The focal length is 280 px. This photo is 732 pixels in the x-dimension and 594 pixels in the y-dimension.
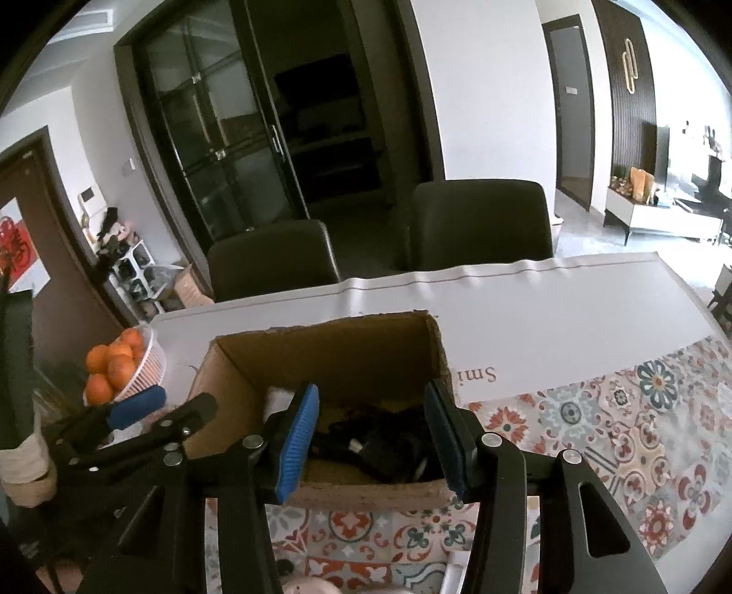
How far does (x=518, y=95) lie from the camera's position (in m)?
0.825

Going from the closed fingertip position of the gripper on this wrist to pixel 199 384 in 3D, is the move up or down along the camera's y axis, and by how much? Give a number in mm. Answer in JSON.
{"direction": "down", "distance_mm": 32}

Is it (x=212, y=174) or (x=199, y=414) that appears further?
(x=212, y=174)

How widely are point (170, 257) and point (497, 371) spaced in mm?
1910

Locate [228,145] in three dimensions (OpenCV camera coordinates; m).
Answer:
(-0.746, -0.885, 1.145)

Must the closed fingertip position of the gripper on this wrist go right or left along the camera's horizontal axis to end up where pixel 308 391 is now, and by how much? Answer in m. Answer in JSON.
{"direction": "left", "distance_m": 0.026}

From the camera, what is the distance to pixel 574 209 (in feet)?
7.032

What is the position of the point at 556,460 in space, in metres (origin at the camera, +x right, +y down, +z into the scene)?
(0.058, 0.045, 0.065)

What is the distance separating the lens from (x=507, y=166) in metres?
1.074

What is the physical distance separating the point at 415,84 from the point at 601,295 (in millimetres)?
1108

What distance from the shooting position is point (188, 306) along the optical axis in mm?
1534

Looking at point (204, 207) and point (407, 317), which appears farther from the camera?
point (204, 207)

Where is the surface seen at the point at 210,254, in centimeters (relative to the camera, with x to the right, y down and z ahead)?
(-41.9, -15.8, 64.3)

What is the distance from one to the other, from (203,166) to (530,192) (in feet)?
5.120

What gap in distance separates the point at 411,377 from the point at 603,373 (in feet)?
0.927

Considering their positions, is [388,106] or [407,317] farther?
[388,106]

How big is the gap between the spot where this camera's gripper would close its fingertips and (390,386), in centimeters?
18.6

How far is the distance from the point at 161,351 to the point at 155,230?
1.368 meters

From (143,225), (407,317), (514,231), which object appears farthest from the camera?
(143,225)

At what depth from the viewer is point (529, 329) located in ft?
1.253

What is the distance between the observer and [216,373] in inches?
10.36

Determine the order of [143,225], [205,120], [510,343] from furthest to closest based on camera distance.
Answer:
[143,225] > [205,120] > [510,343]

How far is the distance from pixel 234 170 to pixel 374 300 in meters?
1.285

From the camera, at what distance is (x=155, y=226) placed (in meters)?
1.319

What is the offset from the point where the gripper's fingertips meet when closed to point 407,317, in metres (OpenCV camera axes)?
(0.031, -0.034, 0.113)

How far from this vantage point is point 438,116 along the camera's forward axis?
0.948 metres

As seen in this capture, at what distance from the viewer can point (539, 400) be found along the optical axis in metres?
0.296
